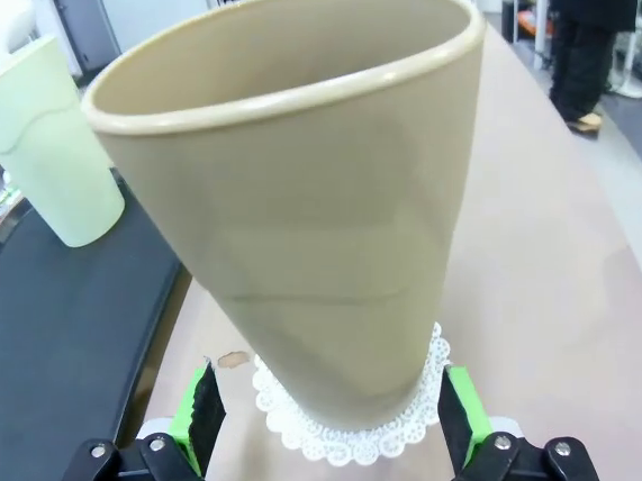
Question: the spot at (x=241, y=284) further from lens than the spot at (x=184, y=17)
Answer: No

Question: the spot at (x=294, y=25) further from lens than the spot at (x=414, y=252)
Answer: Yes

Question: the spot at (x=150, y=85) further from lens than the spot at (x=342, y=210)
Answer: Yes

